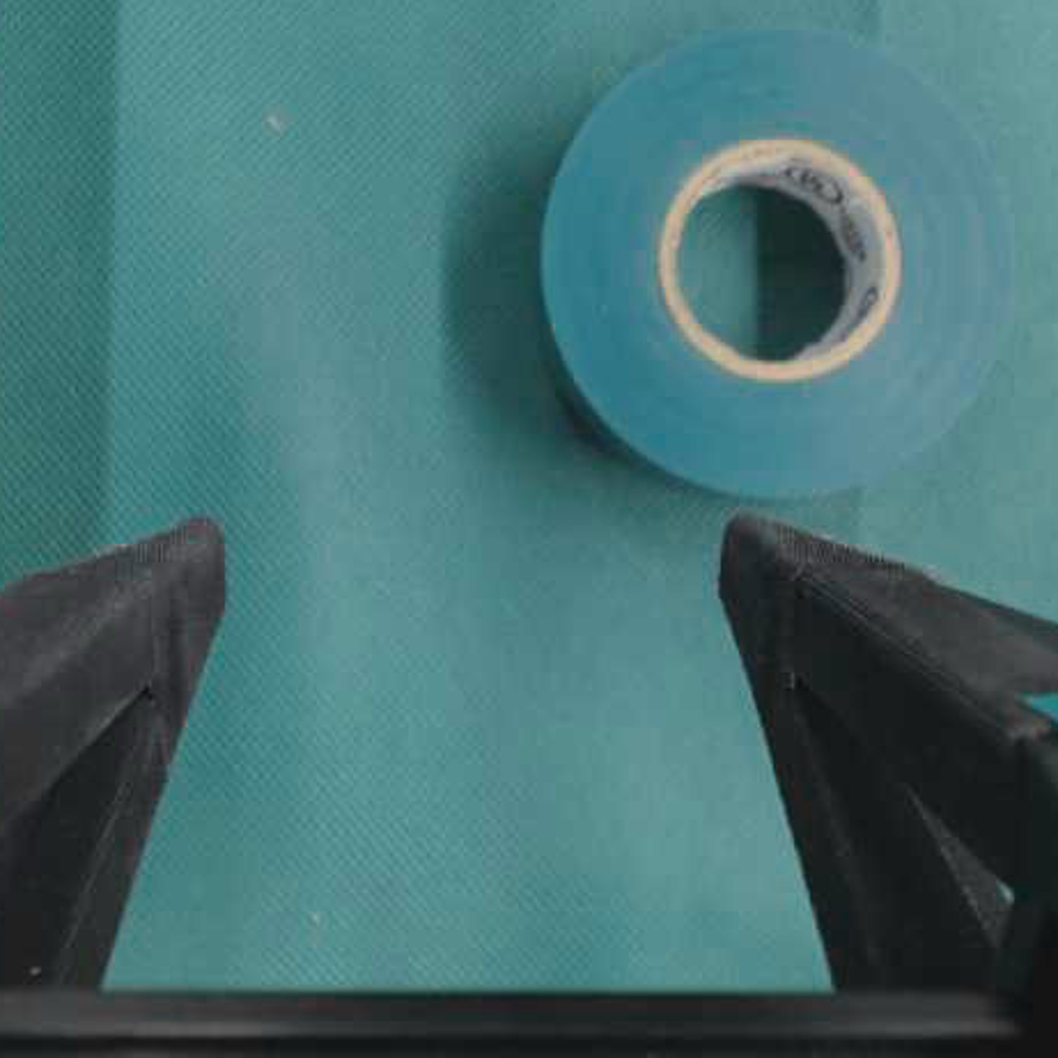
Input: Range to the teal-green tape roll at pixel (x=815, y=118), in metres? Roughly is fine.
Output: roughly 0.22 metres
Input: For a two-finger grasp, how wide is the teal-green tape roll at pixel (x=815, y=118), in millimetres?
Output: roughly 71 millimetres
